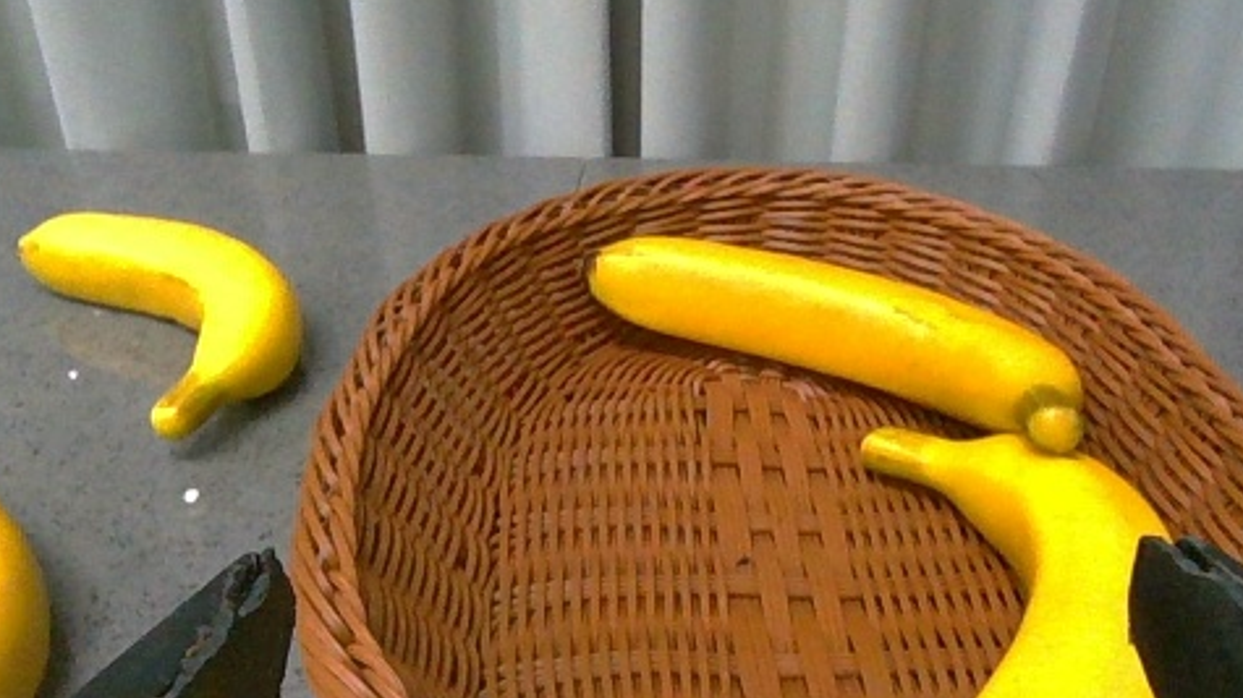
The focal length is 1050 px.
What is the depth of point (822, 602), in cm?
30.2
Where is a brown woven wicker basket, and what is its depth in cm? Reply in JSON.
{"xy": [642, 652], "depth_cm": 28.6}
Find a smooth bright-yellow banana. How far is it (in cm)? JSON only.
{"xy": [917, 343], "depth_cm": 35.9}
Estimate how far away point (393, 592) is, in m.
0.263
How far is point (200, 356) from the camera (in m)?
0.391
